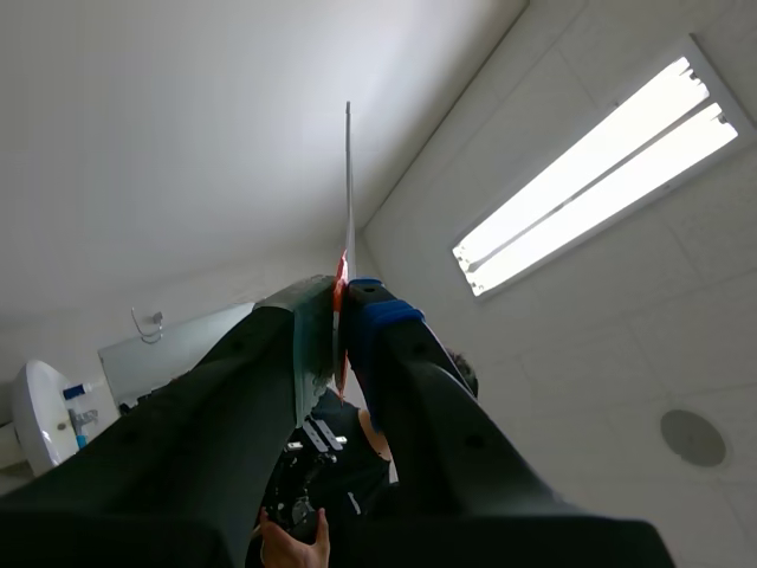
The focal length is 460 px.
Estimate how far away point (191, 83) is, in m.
1.186
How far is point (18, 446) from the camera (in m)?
1.794
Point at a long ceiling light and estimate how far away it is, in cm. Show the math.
Pixel: (591, 178)
Endpoints: (571, 149), (614, 215)
Apparent span = sqrt((614 - 571)**2 + (215 - 149)**2) = 79 px
Actual span ~ 24.1 cm
Depth = focal length * actual span / apparent span = 460 * 24.1 / 79 = 140.3 cm
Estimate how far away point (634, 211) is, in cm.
130.0
